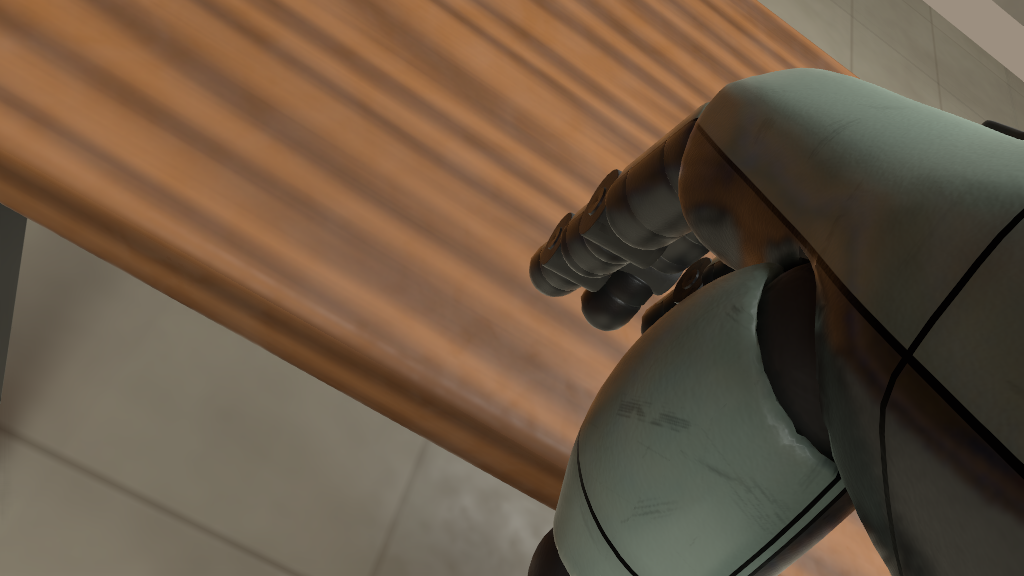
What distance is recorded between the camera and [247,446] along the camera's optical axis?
1231 millimetres

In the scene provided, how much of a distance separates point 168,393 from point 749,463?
1.24m

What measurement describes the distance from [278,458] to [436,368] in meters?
0.82

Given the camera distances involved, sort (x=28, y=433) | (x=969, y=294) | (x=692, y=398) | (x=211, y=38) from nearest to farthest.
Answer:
(x=969, y=294)
(x=692, y=398)
(x=211, y=38)
(x=28, y=433)

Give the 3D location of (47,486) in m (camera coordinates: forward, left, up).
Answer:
(1.078, 0.585, -0.250)

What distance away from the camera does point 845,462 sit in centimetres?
7.7

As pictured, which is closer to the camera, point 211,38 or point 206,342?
point 211,38

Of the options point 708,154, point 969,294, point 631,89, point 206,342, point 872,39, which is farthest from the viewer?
point 872,39

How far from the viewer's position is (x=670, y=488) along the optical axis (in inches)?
3.62

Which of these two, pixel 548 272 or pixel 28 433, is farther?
pixel 28 433

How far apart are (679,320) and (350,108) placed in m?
0.51

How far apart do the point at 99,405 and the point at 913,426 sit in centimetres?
124.9

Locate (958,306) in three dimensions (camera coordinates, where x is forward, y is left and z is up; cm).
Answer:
(6.7, -3.5, -0.1)

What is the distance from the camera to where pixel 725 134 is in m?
0.12

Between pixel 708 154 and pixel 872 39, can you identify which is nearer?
pixel 708 154

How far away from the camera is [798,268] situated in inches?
3.62

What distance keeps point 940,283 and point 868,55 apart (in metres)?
3.34

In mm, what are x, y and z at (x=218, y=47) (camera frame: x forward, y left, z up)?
(541, 185, 152)

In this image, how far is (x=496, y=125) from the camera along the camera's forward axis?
2.092 ft

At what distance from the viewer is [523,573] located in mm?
1351

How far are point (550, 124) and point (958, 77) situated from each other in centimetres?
331.3

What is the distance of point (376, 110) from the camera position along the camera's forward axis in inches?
22.95

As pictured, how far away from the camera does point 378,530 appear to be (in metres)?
1.27
